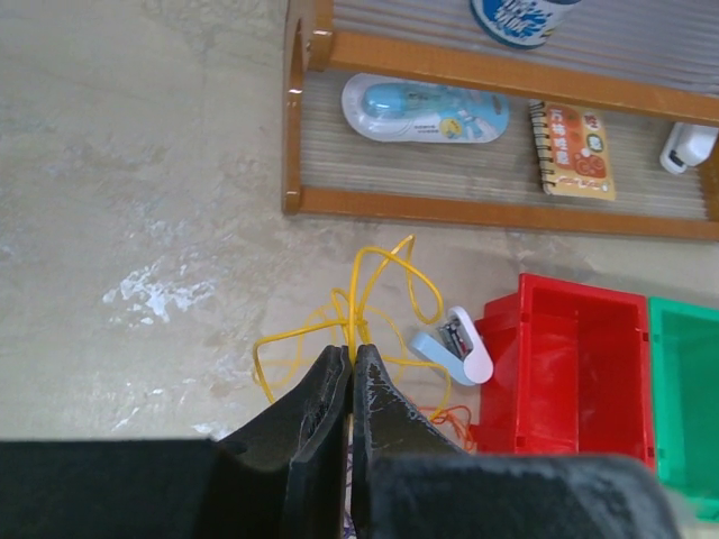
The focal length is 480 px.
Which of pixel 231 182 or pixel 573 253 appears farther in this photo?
pixel 573 253

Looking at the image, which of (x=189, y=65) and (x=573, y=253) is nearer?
(x=189, y=65)

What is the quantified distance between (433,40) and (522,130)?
220mm

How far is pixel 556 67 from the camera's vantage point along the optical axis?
0.323 meters

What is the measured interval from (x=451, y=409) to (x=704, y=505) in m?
0.235

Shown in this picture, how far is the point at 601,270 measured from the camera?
479 mm

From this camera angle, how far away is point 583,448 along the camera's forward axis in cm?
41.7

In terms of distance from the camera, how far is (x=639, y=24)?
1.187ft

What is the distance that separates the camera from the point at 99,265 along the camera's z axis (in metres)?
0.368

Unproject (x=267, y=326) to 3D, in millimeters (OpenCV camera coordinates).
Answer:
(-72, 45, 387)

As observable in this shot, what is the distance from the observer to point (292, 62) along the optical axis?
37.7cm

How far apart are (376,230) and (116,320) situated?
0.219 metres

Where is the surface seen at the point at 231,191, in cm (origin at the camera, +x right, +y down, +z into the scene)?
(-10.6, -6.5, 40.7)

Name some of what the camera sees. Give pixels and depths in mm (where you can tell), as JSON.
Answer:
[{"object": "round white tin", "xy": [519, 14]}, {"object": "blue-and-white blister pack", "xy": [425, 107], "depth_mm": 441}]

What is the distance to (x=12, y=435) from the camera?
0.330 metres

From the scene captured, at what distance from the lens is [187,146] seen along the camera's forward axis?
407mm

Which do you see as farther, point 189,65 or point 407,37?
point 189,65

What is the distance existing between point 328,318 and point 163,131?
0.675ft
